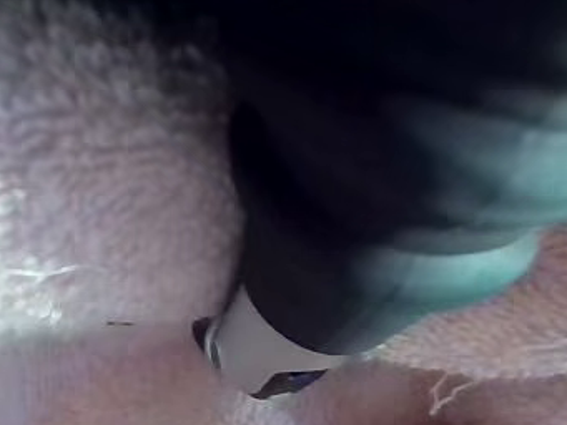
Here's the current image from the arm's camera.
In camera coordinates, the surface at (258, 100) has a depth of 8.1cm.
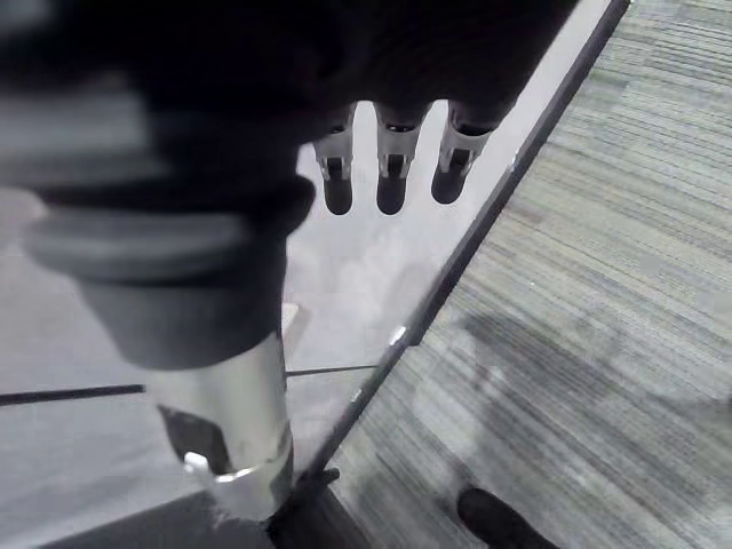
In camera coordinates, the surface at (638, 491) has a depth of 48.2cm.
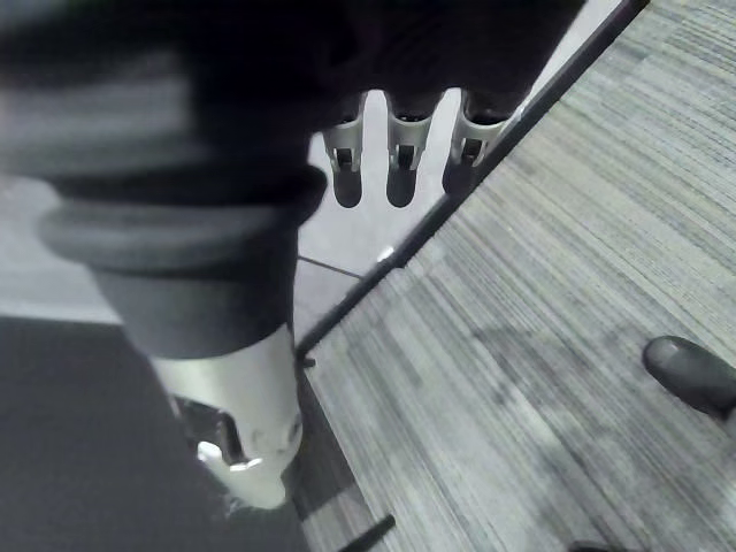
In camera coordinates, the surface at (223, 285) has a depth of 6.6cm.
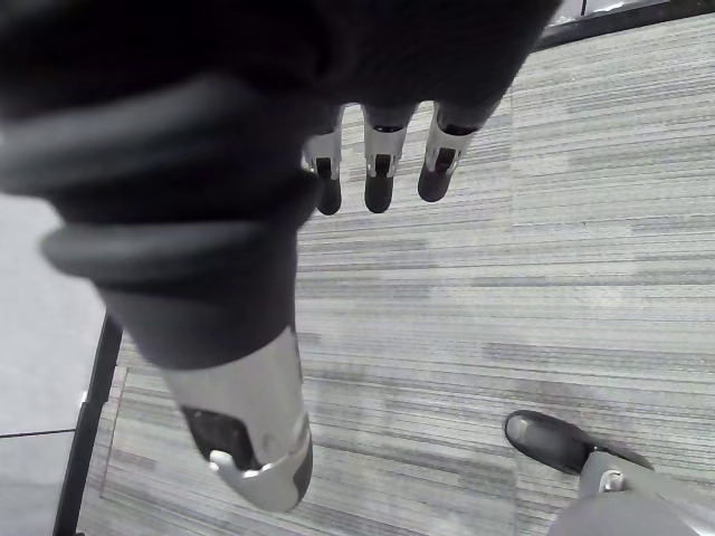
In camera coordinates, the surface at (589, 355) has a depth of 54.7cm.
